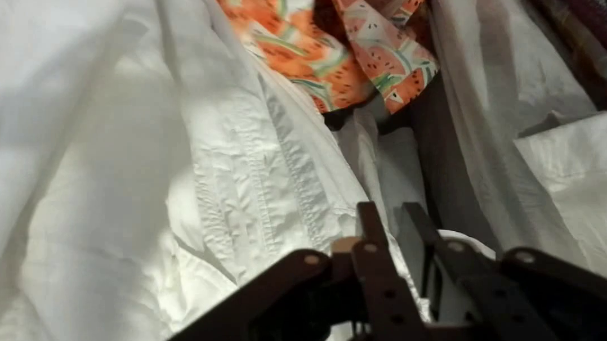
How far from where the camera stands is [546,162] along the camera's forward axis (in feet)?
0.767

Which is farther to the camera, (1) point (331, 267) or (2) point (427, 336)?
(1) point (331, 267)

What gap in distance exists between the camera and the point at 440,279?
4.83 inches

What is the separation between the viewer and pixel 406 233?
6.26 inches

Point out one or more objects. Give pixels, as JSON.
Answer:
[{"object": "white clothes", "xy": [233, 166]}]

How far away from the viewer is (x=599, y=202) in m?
0.218

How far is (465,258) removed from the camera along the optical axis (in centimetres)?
12.0

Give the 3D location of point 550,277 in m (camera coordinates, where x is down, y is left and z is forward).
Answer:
(0.029, -0.066, 0.108)

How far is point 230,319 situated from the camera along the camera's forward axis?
0.095 meters

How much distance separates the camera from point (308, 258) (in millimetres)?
120

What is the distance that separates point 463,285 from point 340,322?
1.61 inches

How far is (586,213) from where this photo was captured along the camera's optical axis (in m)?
0.224

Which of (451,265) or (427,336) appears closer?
(427,336)

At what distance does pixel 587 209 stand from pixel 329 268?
0.598 ft

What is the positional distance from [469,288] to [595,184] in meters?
0.170

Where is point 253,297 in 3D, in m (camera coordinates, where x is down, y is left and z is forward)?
(0.032, 0.012, 0.103)

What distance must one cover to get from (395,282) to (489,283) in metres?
0.023
